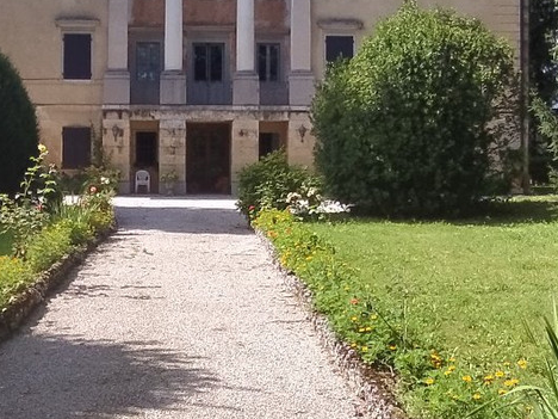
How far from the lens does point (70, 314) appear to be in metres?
9.80

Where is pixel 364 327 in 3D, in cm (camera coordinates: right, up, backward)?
(66, -92, -776)

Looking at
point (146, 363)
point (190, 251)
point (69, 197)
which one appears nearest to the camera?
point (146, 363)

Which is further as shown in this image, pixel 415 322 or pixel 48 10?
pixel 48 10

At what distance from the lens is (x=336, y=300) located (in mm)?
9008

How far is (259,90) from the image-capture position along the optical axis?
31684 mm

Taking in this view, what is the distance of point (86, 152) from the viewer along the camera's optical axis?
31119 millimetres

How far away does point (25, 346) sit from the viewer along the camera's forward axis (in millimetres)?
8293

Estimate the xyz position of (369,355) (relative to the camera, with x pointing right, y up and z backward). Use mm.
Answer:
(641, -1047, -7194)

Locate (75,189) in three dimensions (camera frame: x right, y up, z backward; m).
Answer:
(-4.81, 0.48, -22.64)

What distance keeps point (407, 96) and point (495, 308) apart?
1058cm

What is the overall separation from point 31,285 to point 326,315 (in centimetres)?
325

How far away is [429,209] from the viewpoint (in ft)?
66.9

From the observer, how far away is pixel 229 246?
16.0 metres

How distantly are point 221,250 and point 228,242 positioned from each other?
3.52 ft

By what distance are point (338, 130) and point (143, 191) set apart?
1199 cm

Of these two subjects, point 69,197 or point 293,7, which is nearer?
point 69,197

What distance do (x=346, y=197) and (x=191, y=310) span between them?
415 inches

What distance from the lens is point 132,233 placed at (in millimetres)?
17874

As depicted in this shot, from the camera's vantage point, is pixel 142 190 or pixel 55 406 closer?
pixel 55 406

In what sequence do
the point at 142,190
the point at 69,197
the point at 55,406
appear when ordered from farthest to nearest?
the point at 142,190 > the point at 69,197 > the point at 55,406

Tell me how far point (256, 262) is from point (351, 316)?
6001mm

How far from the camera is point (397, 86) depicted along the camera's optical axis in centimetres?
1985
